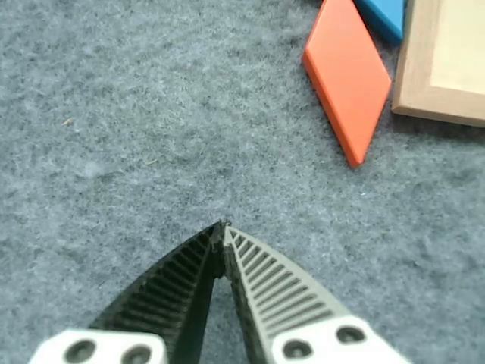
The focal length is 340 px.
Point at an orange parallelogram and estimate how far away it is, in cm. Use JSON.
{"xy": [345, 70], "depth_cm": 12.7}
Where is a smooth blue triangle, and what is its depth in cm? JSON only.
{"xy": [383, 15], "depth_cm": 12.9}
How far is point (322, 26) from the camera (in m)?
0.13
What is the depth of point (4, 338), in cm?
13.9
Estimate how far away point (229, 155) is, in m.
0.14
